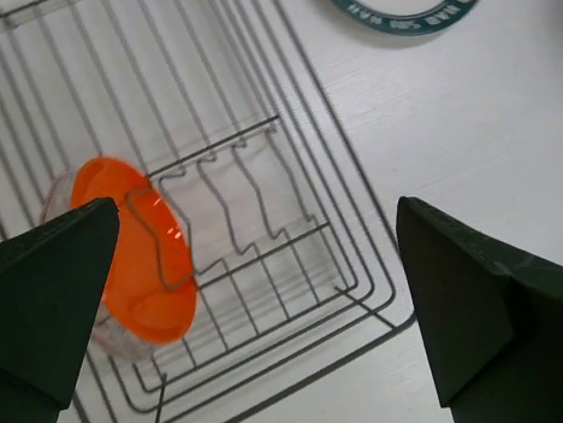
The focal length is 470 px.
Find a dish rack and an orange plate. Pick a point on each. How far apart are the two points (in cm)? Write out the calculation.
Dish rack: at (125, 31), depth ≈ 45.5 cm
Orange plate: at (152, 299), depth ≈ 33.6 cm
Gap in the image plane ≈ 22.9 cm
Depth gap = 45.5 − 33.6 = 11.9 cm
Total distance = √(gap in the image plane² + depth gap²) = √(22.9² + 11.9²) = 25.8 cm
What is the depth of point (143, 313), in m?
0.321
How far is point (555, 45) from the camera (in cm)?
50.4
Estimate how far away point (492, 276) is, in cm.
8.5
